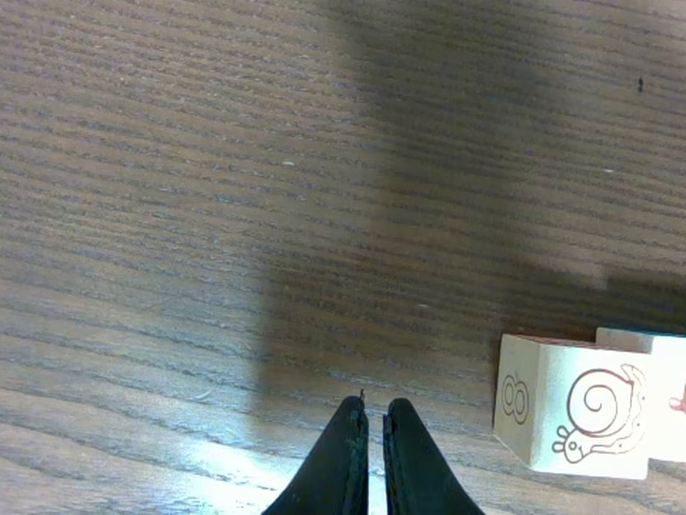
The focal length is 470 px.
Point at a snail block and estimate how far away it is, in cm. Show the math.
Location: (570, 417)
Edges: (497, 400), (648, 415)
Size in pixels = √((648 - 497)² + (415 - 400)²) = 152 px
True size ≈ 3.8 cm
Distance from the camera = focal length · true size / size in pixels = 470 · 3.8 / 152 = 11.8 cm
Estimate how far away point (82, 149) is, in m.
0.133
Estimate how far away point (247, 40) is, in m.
0.140
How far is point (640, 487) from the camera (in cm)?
14.4
